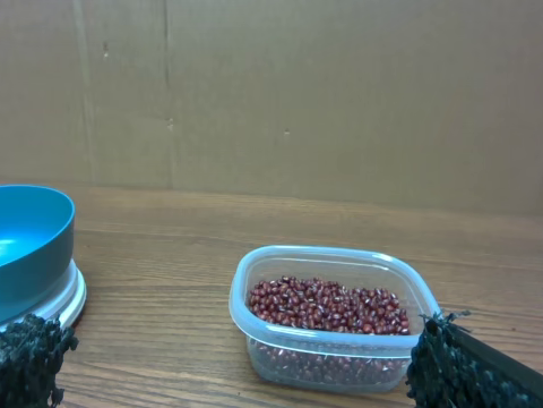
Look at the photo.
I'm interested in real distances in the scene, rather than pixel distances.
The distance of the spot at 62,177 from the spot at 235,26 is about 15.8 inches.
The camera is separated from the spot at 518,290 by 17.2 inches.
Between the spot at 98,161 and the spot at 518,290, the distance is 25.0 inches.
